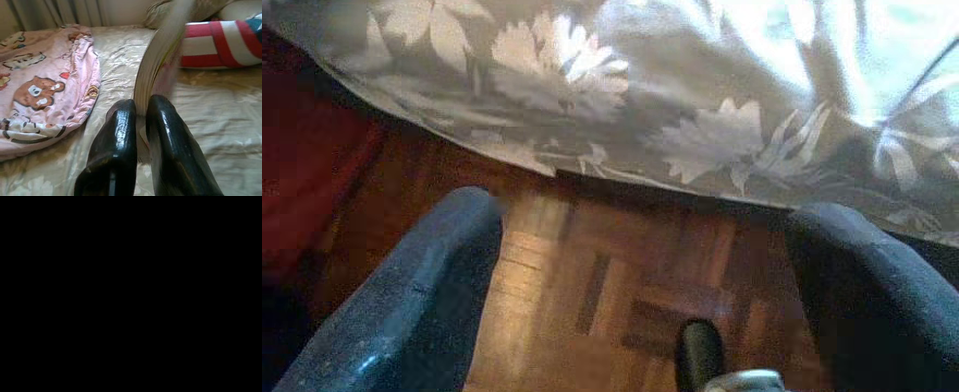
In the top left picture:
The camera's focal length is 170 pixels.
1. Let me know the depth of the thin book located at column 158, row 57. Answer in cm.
9.8 centimeters
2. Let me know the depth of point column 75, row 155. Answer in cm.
46.9 centimeters
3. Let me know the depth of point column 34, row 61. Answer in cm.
88.9 centimeters
